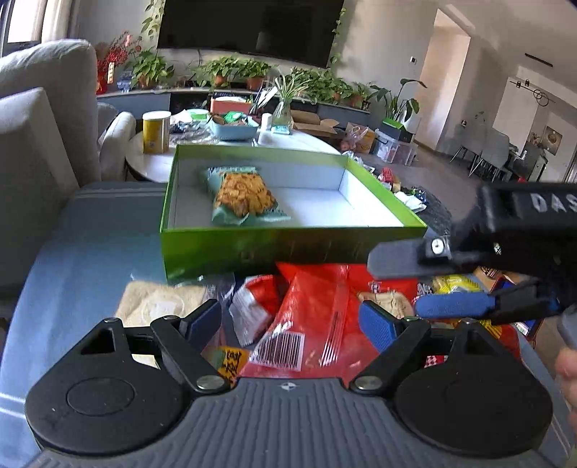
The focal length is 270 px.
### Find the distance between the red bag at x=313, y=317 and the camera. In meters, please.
0.156 m

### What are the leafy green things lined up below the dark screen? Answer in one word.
Plants

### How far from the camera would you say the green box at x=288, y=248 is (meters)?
0.212 m

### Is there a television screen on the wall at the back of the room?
Yes, a dark screen is mounted on the back wall.

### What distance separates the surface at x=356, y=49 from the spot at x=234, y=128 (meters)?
2.213 m

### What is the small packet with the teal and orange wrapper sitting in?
The green and white bin

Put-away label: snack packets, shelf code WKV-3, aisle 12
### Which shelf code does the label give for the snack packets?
The label gives shelf code WKV-3.

